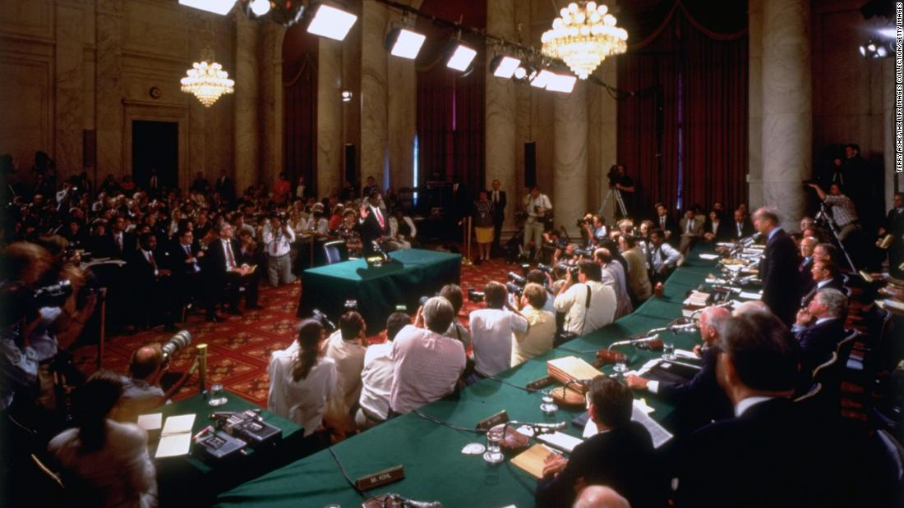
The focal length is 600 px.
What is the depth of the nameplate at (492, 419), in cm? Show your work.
Edges: (475, 428), (508, 415)
True span ≈ 16.6 cm
Apparent span = √((508 - 475)² + (428 - 415)²) = 35 px
Distance = focal length · true span / apparent span = 600 · 16.6 / 35 = 284.6 cm
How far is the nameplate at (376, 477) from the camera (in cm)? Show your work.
Edges: (354, 487), (404, 471)
True span ≈ 21.0 cm
Apparent span = √((404 - 354)² + (487 - 471)²) = 52 px
Distance = focal length · true span / apparent span = 600 · 21.0 / 52 = 242.3 cm
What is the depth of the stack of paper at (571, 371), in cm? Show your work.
Edges: (546, 362), (603, 373)
True span ≈ 33.7 cm
Apparent span = √((603 - 546)² + (373 - 362)²) = 58 px
Distance = focal length · true span / apparent span = 600 · 33.7 / 58 = 348.6 cm
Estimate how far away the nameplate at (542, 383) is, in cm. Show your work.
Edges: (526, 389), (554, 378)
True span ≈ 17.4 cm
Apparent span = √((554 - 526)² + (389 - 378)²) = 30 px
Distance = focal length · true span / apparent span = 600 · 17.4 / 30 = 348.0 cm
